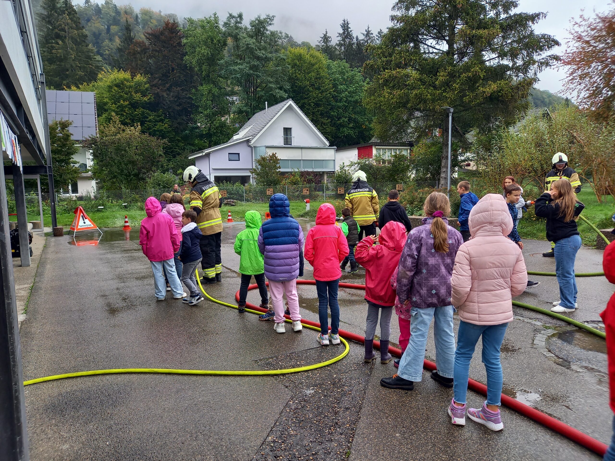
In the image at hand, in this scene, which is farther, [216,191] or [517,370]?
[216,191]

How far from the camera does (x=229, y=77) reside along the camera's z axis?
176ft

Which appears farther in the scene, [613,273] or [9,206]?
[9,206]

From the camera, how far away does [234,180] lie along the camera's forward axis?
4244cm

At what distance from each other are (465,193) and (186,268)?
5280 mm

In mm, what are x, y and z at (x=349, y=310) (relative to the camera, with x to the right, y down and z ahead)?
(676, 1284, 6664)

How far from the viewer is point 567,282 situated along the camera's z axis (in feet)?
20.2

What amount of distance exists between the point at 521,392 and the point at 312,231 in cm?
285

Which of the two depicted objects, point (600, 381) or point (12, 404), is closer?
point (12, 404)

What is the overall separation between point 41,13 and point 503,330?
8000 cm

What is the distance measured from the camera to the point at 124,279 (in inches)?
361

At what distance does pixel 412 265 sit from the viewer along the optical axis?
3801 millimetres

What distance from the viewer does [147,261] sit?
1123 centimetres

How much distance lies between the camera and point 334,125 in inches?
2211

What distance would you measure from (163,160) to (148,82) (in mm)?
21641

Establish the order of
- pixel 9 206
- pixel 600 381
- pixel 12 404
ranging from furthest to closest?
pixel 9 206, pixel 600 381, pixel 12 404

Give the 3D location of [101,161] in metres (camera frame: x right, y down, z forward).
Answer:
(-13.34, -4.46, 26.97)

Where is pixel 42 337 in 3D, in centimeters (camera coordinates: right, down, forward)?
(-365, 147, 573)

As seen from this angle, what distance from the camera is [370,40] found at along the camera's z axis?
258ft

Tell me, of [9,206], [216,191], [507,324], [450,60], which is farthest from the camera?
[450,60]

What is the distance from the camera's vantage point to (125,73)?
170 feet

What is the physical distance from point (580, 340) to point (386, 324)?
2640 mm

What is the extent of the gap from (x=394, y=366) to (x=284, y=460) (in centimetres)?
184
